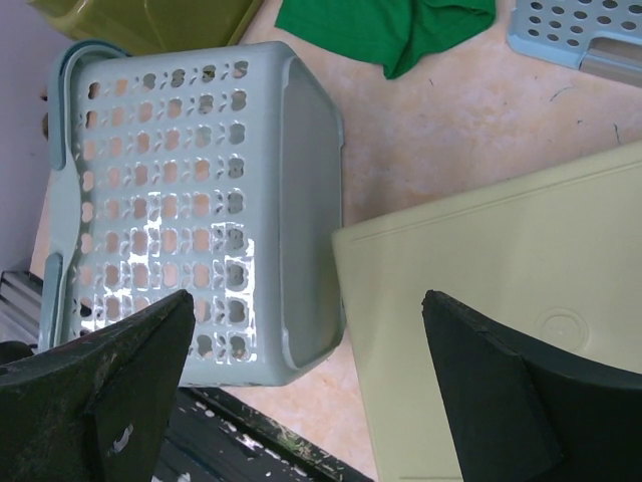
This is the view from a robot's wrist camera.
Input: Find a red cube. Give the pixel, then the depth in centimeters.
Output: I can't tell, because I don't see any red cube.
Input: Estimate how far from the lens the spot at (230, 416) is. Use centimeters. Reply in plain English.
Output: By my estimate, the spot at (230, 416) is 43.4 cm from the camera.
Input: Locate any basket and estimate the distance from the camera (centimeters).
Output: (191, 210), 24.6 cm
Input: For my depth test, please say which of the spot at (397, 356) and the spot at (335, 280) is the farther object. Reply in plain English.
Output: Looking at the spot at (397, 356) and the spot at (335, 280), the one further back is the spot at (335, 280).
